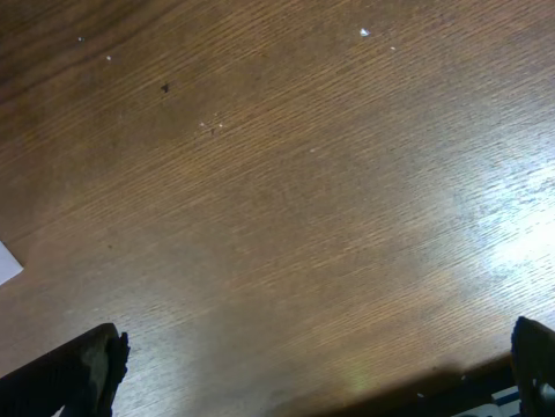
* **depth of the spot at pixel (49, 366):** 75 millimetres
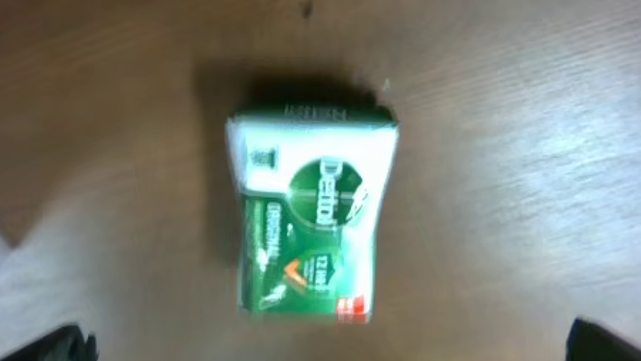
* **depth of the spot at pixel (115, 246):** 206 millimetres
